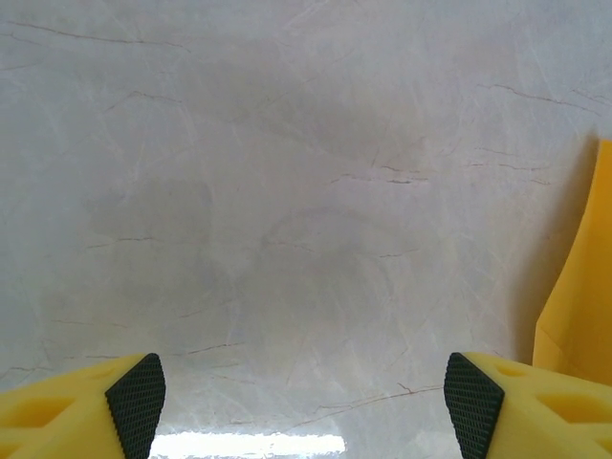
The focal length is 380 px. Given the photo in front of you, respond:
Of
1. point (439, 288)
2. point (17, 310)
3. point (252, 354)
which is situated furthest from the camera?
point (439, 288)

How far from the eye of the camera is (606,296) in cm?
16.8

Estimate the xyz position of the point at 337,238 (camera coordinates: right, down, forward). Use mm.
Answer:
(13, 3, 130)

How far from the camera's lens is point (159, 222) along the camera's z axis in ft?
0.36

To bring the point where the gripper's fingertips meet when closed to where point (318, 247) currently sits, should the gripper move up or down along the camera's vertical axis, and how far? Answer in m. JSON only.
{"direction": "up", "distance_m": 0.030}

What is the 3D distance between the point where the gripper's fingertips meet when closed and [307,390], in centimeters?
4.0

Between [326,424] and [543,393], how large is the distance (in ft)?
0.27

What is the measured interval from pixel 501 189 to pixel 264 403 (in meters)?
0.12

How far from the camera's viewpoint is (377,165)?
0.13 metres

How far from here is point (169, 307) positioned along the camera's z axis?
112 millimetres

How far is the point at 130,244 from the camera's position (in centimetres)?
10.7

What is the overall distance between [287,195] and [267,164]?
12 mm

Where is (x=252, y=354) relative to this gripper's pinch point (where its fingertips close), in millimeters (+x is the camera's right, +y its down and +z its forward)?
(-16, 5, 28)

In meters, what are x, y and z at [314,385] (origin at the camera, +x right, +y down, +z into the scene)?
(0.005, 0.053, 0.129)

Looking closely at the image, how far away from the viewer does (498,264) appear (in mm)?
156

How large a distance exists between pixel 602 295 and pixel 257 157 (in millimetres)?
167

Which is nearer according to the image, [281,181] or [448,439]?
[281,181]

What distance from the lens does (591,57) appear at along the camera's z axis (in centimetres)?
17.1

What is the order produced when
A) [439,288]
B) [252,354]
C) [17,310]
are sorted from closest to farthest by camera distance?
1. [17,310]
2. [252,354]
3. [439,288]

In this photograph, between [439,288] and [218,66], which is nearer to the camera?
[218,66]

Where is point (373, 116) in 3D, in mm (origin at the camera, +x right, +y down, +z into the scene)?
(26, -41, 133)

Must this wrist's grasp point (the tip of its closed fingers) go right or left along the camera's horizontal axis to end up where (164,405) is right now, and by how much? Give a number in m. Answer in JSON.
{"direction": "left", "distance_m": 0.042}

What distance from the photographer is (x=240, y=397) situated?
0.12 meters

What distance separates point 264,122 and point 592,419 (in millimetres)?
107

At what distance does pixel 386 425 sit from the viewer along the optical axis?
0.458 feet

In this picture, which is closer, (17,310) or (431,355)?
(17,310)

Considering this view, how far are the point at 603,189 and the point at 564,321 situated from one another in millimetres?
63
